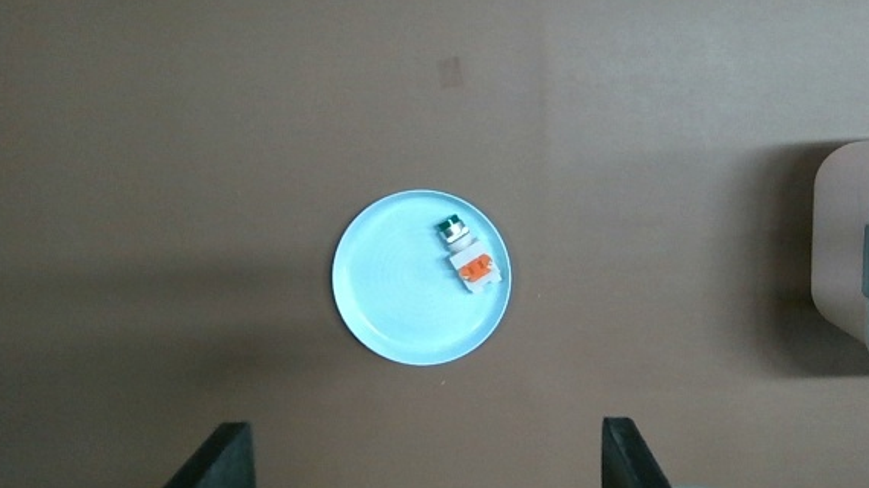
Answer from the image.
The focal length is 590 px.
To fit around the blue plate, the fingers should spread 0.184 m.
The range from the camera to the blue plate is 0.625 m.
